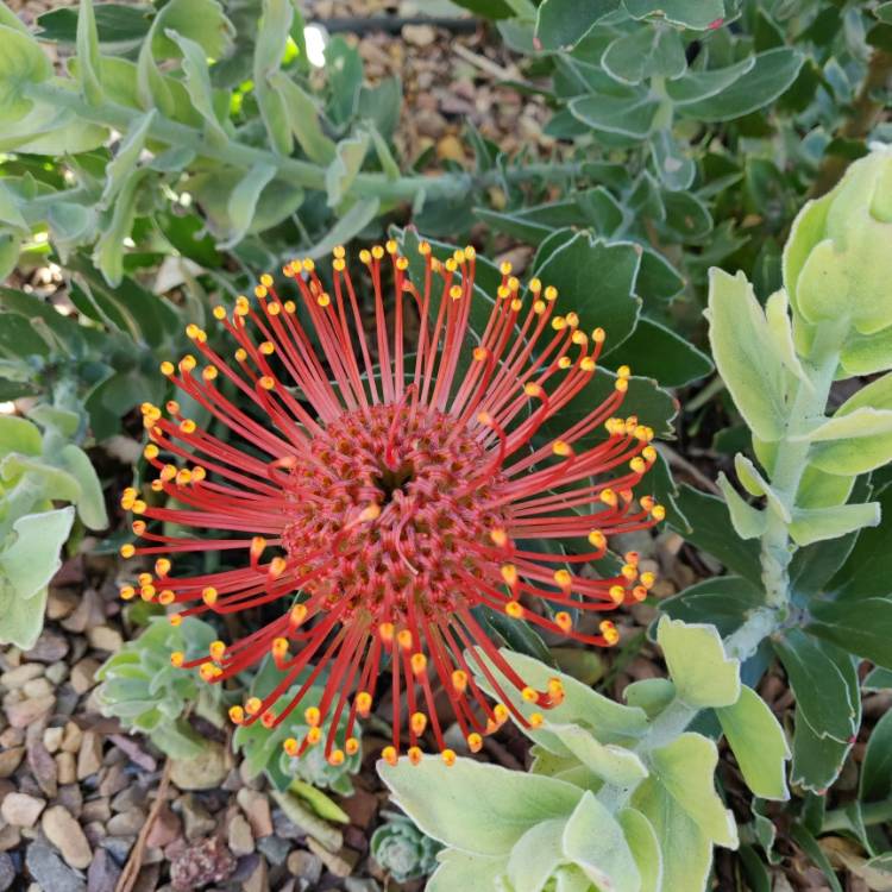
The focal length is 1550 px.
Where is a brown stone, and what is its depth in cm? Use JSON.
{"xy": [67, 836], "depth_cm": 37.8}
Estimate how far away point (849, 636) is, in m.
0.325
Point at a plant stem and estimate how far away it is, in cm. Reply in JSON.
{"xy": [281, 162], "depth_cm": 38.4}
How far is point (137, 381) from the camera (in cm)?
39.6
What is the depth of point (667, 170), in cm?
38.1
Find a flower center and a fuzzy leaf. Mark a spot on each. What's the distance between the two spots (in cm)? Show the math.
Flower center: pixel (409, 503), depth ≈ 30.9 cm
Fuzzy leaf: pixel (746, 355), depth ≈ 29.2 cm
Offset in the image plane ≈ 7.0 cm
Depth offset = 30.9 - 29.2 = 1.7 cm
Straight-line distance = √(offset in the image plane² + depth offset²) = √(7.0² + 1.7²) = 7.2 cm
